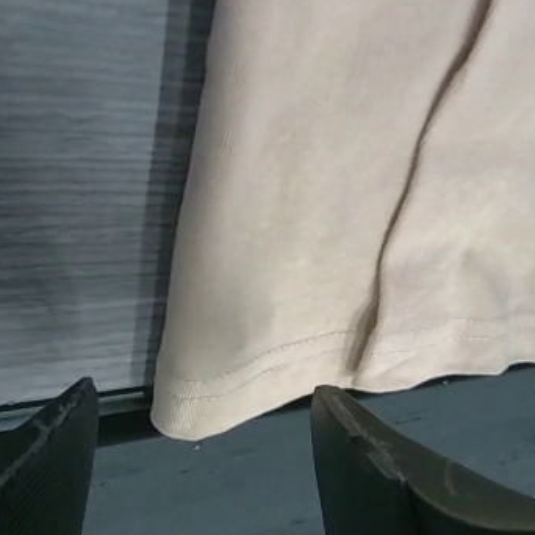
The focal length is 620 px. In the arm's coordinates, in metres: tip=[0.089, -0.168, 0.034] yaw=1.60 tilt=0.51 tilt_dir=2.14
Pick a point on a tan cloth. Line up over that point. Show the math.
Tan cloth: pixel (448, 132)
Where the gripper would land: (183, 362)
Error right in the picture ≈ 0.081 m
Error up in the picture ≈ 0.048 m
Picture right, in the arm's axes = (cos(yaw), sin(yaw)) = (cos(1.60), sin(1.60)) = (-0.029, 1.000)
Picture up, in the arm's axes = (-sin(yaw), cos(yaw)) = (-1.000, -0.029)
Move = error right × picture right + error up × picture up = 0.081 × (-0.029, 1.000) + 0.048 × (-1.000, -0.029) = (-0.050, 0.080) m
New position = tip + move = (0.089, -0.168) + (-0.050, 0.080) = (0.039, -0.088) m
Length of the move = √((-0.050)² + 0.080²) = 0.094 m
Lined up already (within 0.02 m)? 0.094 ≥ 0.02, so no
